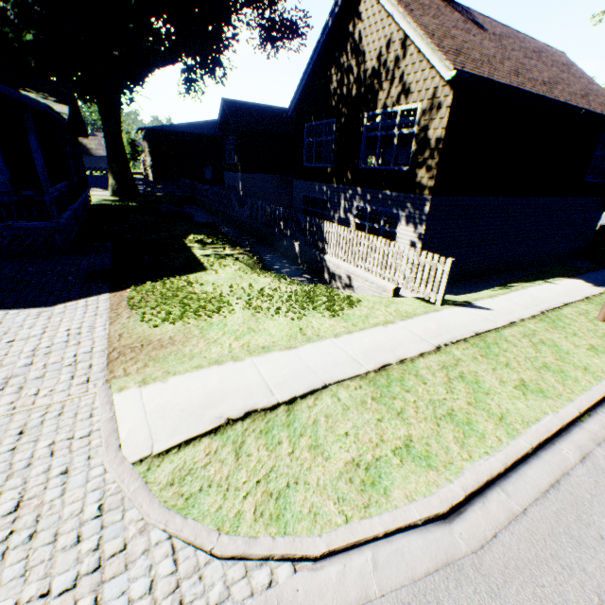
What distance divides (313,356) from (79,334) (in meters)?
4.57

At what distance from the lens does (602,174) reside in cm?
1738

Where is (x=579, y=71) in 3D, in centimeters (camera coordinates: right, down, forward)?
(1565, -1308, 1712)

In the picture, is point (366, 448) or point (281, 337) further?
point (281, 337)

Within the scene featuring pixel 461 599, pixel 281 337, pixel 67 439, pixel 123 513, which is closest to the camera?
pixel 461 599

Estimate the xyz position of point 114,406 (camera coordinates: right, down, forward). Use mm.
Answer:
(-2542, 1415, 4098)

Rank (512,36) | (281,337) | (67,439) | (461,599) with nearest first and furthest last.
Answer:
(461,599)
(67,439)
(281,337)
(512,36)

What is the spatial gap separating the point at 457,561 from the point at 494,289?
9.87 m

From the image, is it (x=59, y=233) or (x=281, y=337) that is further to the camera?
(x=59, y=233)

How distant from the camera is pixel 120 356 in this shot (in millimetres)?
5289

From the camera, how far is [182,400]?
427cm

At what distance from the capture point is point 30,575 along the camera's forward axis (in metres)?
2.45

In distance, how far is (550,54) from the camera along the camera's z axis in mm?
16406

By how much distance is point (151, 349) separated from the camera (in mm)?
5547

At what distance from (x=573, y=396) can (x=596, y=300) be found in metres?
6.05

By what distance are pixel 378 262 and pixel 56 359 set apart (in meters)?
8.30

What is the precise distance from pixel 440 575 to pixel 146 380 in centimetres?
426

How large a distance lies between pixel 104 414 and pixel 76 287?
554 centimetres

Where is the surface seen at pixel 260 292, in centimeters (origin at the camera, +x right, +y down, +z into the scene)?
(-115, -27, 825)

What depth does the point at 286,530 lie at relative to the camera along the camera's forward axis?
9.16 ft

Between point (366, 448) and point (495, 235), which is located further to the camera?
point (495, 235)

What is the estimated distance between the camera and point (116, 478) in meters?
3.19

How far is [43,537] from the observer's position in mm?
2689
